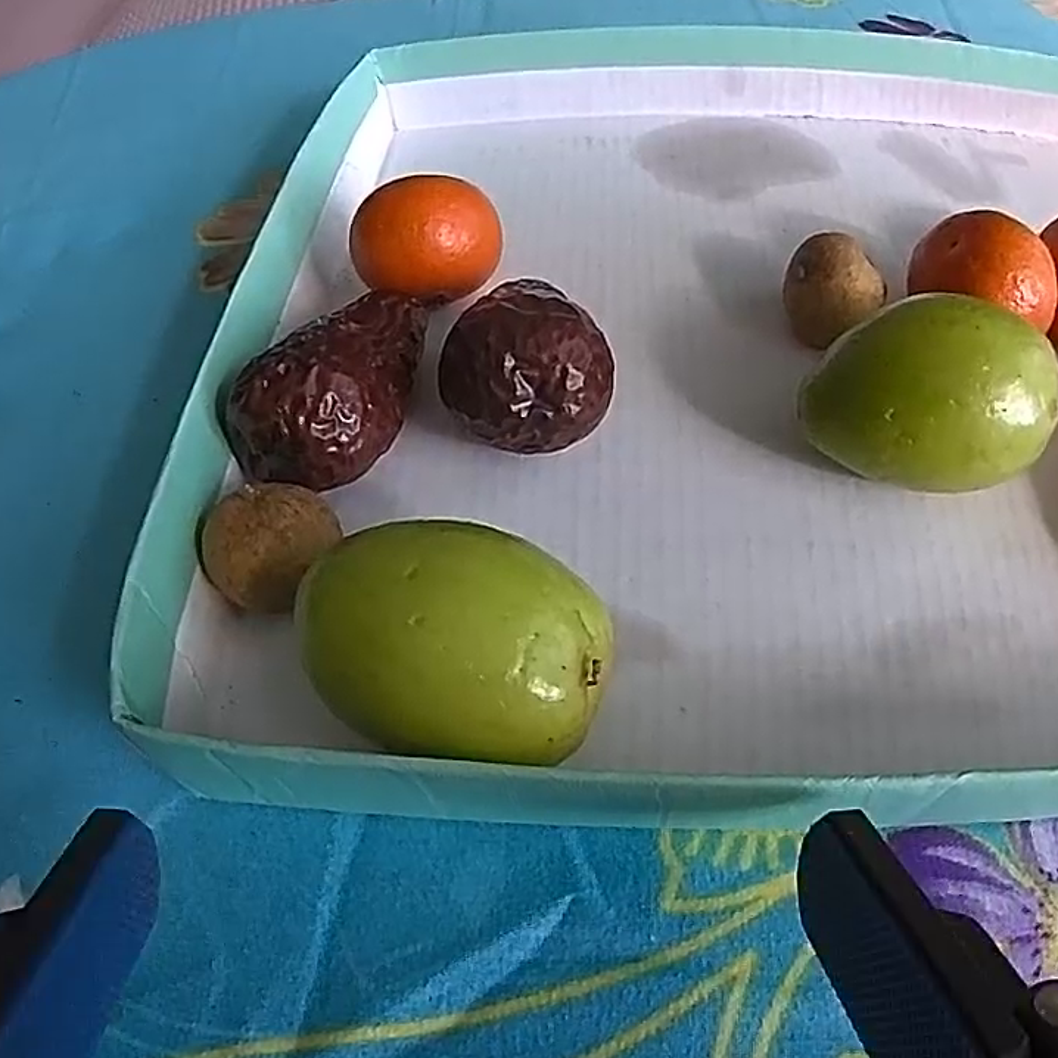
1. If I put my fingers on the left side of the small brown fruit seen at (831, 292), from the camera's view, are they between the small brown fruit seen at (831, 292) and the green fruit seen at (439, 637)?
yes
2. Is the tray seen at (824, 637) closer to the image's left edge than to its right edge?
no
